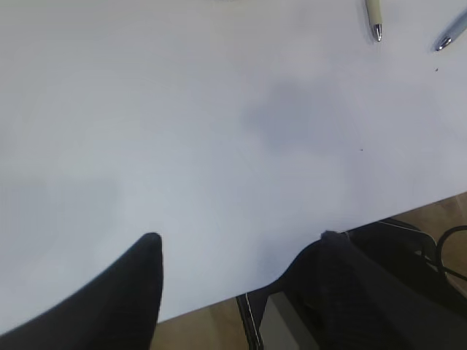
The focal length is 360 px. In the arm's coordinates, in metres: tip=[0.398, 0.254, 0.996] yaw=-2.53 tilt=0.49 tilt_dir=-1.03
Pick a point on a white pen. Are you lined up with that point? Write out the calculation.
White pen: pixel (378, 25)
Where the gripper would land: (227, 224)
Error right in the image ≈ 0.149 m
Error up in the image ≈ 0.200 m
Image right, in the arm's axes = (cos(yaw), sin(yaw)) = (cos(-2.53), sin(-2.53)) = (-0.819, -0.574)
Image up, in the arm's axes = (-sin(yaw), cos(yaw)) = (0.574, -0.819)
Move = error right × image right + error up × image up = 0.149 × (-0.819, -0.574) + 0.200 × (0.574, -0.819) = (-0.007, -0.249) m
New position = tip + move = (0.398, 0.254) + (-0.007, -0.249) = (0.391, 0.005) m
Distance to move = √((-0.007)² + (-0.249)²) = 0.249 m
Lined up (within 0.02 m)? 0.249 ≥ 0.02, so no
